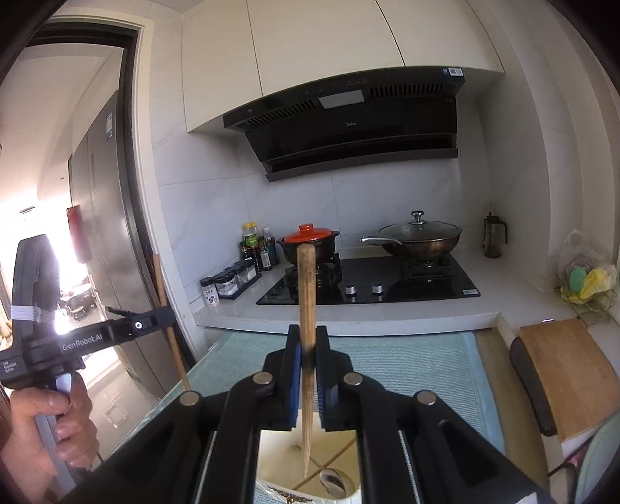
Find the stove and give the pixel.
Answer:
[368,283]

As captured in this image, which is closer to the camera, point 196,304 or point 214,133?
point 196,304

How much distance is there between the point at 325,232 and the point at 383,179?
0.41 metres

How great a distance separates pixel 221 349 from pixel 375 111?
101.1 centimetres

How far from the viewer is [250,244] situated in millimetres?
1158

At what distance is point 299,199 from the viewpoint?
1161 millimetres

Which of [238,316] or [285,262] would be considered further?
[285,262]

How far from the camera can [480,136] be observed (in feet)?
2.49

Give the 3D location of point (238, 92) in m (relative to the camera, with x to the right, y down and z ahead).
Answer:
(-0.253, -0.657, 0.684)

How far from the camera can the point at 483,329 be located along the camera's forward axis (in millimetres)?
518

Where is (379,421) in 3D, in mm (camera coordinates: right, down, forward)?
(22, 45, 57)

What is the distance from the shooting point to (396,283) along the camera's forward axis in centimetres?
77.5

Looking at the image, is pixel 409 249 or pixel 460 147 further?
pixel 460 147

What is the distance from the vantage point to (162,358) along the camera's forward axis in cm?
99.0

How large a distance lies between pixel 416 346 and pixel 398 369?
0.09 m

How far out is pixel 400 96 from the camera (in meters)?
0.66

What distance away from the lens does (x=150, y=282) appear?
76.7 cm

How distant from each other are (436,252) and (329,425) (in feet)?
2.46
